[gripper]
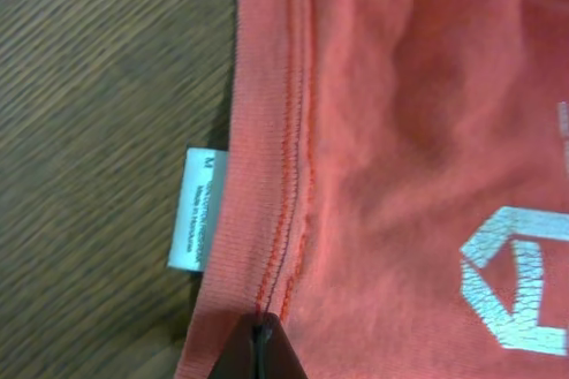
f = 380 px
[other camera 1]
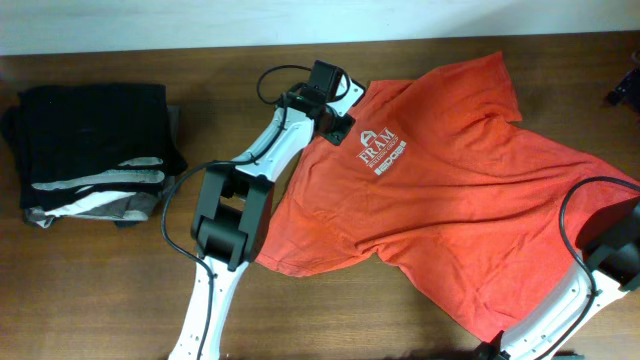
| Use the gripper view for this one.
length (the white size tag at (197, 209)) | 4 centimetres |
